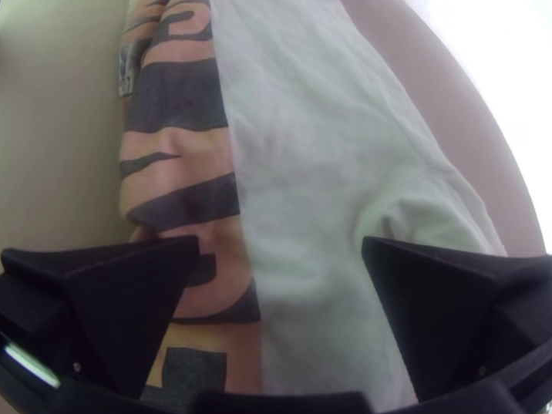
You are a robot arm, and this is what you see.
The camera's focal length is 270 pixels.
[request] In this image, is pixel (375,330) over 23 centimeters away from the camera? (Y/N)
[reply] N
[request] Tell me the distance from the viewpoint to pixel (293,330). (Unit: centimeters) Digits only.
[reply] 10.9
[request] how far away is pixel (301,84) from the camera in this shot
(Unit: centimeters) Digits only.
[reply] 13.5
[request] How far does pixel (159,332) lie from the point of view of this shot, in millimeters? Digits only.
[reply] 76
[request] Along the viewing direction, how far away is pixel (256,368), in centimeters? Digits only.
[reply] 10.5
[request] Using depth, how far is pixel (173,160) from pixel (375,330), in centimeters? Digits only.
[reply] 12.2
